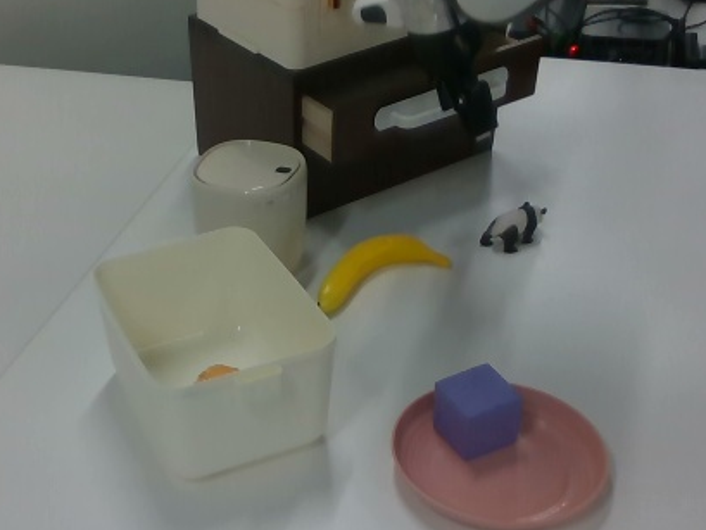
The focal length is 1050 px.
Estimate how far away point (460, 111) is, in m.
1.153
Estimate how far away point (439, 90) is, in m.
1.234
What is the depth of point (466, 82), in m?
1.125
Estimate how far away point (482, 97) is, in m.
1.112
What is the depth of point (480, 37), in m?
1.113
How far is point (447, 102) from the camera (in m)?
1.249
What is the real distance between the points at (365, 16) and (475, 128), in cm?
16.9
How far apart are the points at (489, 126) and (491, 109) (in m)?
0.022
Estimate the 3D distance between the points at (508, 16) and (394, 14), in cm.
17.4
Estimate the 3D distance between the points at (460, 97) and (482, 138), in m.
0.053
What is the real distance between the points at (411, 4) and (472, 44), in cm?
8.9
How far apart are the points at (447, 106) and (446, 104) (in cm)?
0.4
